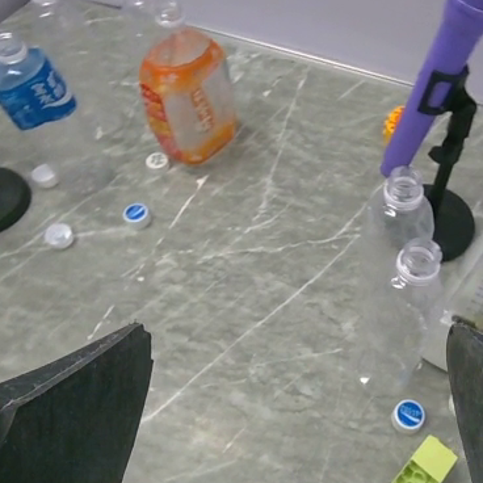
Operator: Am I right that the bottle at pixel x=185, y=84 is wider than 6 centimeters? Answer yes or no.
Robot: Yes.
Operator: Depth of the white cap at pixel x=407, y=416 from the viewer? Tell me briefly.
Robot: Around 49.9 centimeters.
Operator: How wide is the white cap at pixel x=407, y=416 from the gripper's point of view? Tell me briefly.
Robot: It measures about 3.2 centimeters.
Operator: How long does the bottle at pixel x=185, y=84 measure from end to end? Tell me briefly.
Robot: Best guess, 19.3 centimeters.
